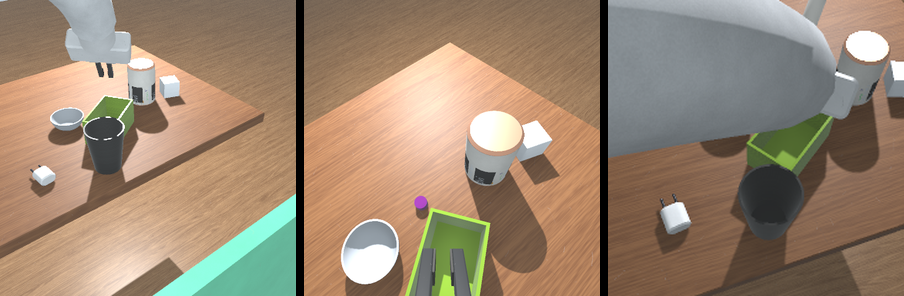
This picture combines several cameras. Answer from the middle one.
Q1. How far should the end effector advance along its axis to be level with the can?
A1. around 10.3cm

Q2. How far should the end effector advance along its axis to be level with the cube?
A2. around 18.0cm

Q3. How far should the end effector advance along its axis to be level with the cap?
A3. around 15.8cm

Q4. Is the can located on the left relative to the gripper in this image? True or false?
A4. false

